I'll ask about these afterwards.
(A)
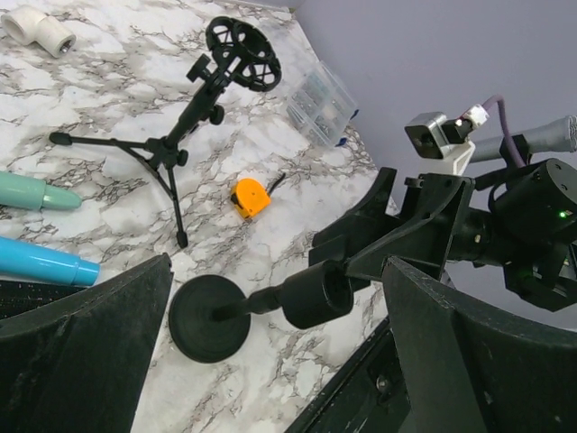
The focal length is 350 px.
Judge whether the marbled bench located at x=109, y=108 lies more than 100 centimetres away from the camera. nope
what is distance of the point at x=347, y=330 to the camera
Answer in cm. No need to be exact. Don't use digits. sixty centimetres
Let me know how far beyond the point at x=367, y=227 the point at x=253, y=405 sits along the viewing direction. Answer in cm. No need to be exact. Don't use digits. eleven centimetres
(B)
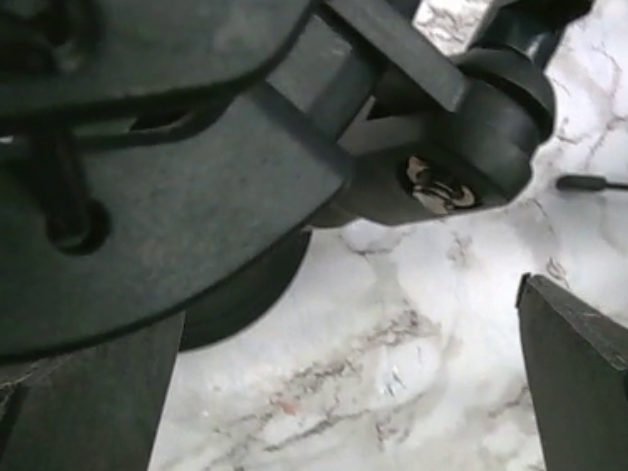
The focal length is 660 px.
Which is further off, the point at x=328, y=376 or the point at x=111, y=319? the point at x=328, y=376
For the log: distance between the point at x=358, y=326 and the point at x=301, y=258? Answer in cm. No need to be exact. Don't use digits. four centimetres
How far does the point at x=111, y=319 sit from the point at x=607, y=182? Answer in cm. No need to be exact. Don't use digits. thirty-one centimetres
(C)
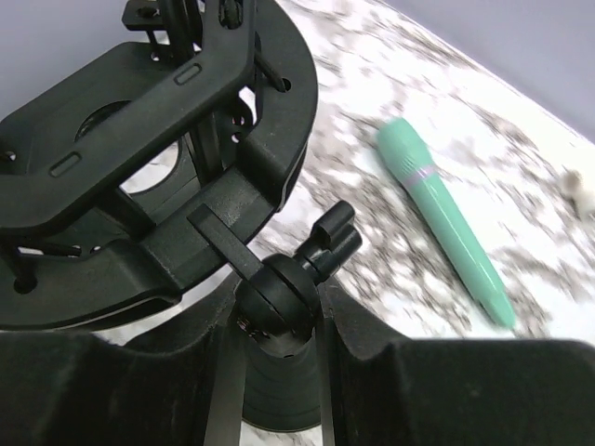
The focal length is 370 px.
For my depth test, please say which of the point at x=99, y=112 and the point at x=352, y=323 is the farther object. the point at x=99, y=112
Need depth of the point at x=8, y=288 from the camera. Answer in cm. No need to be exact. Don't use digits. eight centimetres
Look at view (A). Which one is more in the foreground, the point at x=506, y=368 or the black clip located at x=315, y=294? the point at x=506, y=368
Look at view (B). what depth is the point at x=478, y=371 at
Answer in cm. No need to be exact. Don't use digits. thirty-one centimetres
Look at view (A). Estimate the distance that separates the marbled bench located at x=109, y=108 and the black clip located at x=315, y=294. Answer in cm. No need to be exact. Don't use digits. thirty-nine centimetres
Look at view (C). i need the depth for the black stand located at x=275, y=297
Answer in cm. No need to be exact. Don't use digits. ten centimetres
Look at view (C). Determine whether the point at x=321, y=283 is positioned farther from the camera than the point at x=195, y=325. yep
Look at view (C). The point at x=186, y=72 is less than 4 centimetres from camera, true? nope
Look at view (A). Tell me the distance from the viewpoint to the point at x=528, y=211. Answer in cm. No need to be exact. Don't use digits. thirty-two centimetres
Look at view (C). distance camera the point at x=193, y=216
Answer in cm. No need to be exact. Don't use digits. ten centimetres
